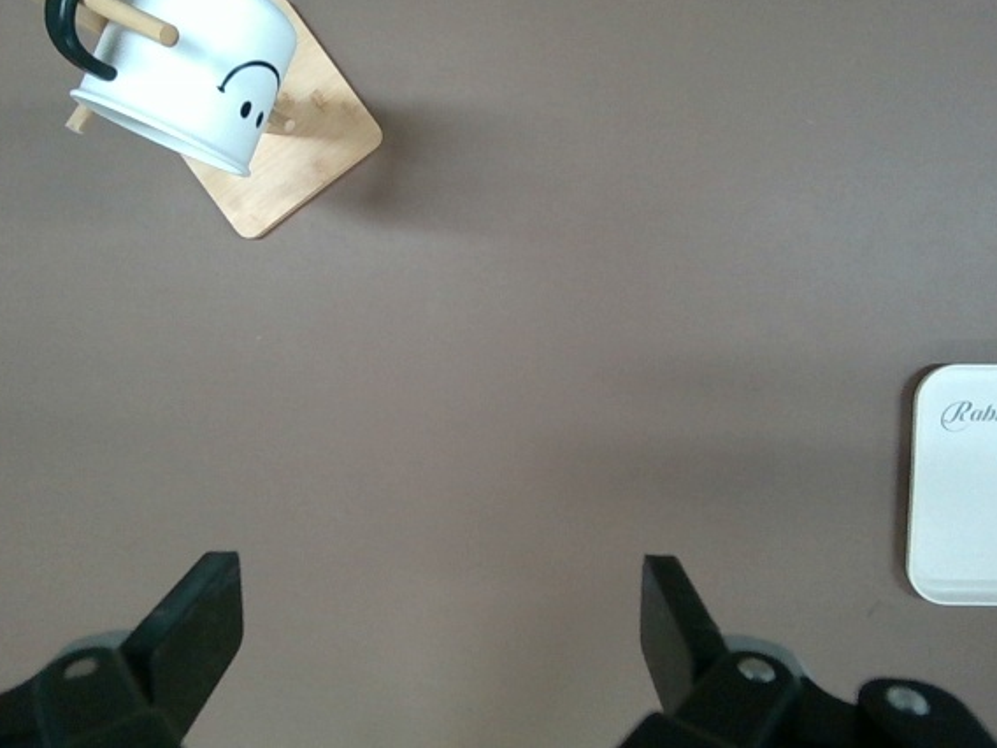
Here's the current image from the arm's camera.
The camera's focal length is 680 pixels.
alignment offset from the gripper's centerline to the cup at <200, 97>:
5.2 inches left, 6.5 inches up
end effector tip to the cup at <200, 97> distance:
11.1 inches
